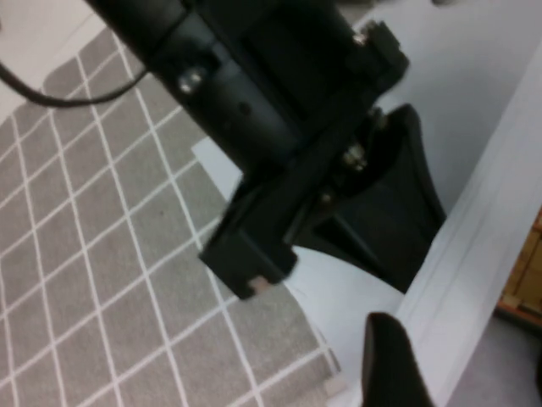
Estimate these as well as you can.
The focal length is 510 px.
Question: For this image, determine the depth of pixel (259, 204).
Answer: approximately 0.132 meters

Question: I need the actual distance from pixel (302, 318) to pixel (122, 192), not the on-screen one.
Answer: approximately 0.169 meters

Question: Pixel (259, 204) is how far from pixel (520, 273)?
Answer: approximately 0.107 meters

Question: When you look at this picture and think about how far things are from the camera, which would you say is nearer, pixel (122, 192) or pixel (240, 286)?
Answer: pixel (240, 286)

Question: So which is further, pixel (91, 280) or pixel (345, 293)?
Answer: pixel (91, 280)

